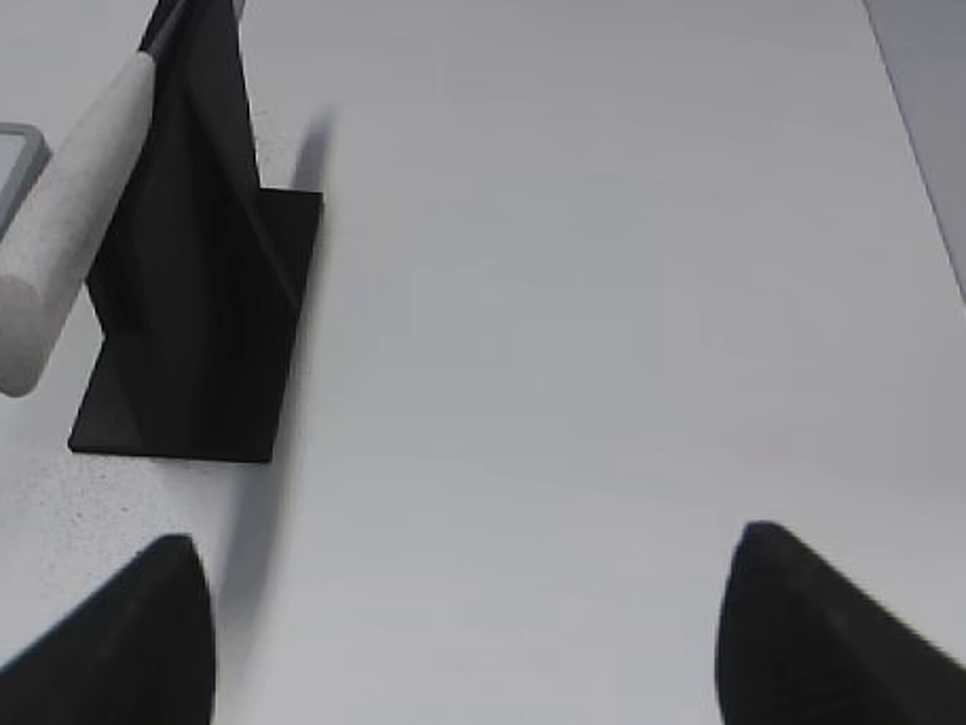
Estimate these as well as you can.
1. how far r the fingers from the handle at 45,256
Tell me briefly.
The distance separating the handle at 45,256 from the fingertips is 192 millimeters.
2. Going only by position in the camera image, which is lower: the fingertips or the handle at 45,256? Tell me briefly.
The fingertips are lower in the camera image.
